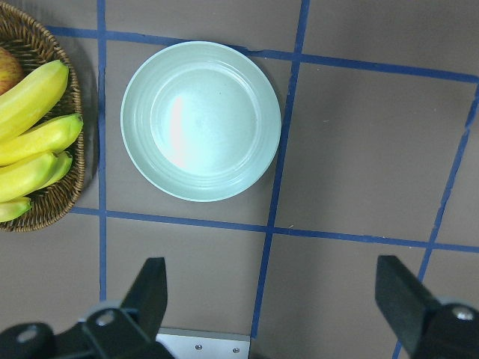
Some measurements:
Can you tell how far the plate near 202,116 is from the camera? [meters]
From the viewpoint of this photo, the plate near 202,116 is 0.445 m away.
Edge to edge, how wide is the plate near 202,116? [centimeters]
The plate near 202,116 is approximately 19.6 cm in width.
